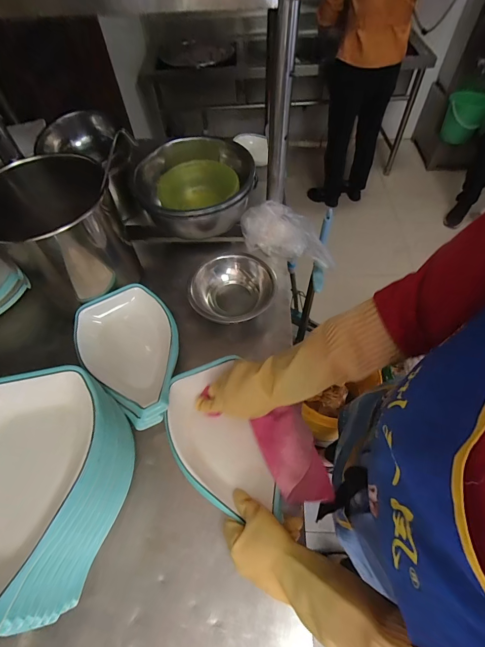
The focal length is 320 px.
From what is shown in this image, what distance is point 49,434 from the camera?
41.7 centimetres

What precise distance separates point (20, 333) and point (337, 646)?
695mm

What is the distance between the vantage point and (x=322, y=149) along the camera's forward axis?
248.6cm

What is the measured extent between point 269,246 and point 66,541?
617mm

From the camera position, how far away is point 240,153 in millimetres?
740

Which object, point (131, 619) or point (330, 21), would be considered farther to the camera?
point (330, 21)

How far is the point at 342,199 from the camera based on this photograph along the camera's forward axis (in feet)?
7.605

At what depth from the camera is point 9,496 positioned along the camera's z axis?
0.370 metres

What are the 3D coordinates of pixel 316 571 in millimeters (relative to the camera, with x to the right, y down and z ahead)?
(77, 260, 339)

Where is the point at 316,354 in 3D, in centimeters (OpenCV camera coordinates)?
(9.5, 4.0, 41.8)

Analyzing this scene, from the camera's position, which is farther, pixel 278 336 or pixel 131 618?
pixel 278 336

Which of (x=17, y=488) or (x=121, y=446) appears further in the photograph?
(x=121, y=446)

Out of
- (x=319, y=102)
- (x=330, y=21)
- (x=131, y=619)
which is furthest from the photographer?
(x=319, y=102)

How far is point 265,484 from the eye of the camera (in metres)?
0.495

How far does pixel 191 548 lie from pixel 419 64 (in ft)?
8.367

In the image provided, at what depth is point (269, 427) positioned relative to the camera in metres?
0.486

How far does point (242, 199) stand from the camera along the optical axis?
65.3 centimetres

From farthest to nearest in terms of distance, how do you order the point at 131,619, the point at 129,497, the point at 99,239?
the point at 99,239 > the point at 129,497 > the point at 131,619

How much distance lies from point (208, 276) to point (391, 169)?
2377 mm

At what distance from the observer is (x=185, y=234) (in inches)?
28.24

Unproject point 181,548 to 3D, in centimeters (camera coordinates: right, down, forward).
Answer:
(-8.4, 30.9, 44.4)

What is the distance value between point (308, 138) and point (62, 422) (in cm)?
267.5

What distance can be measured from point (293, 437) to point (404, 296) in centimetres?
25.4
